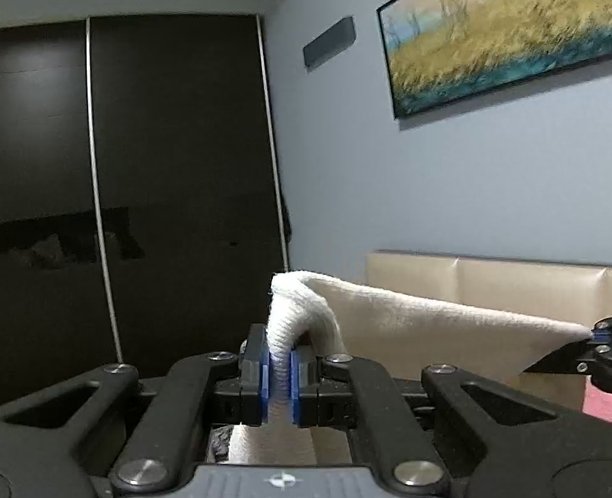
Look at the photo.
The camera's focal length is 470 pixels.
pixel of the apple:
not in this picture
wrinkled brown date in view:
NO
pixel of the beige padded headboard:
[563, 282]
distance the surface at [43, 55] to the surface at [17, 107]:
0.25 m
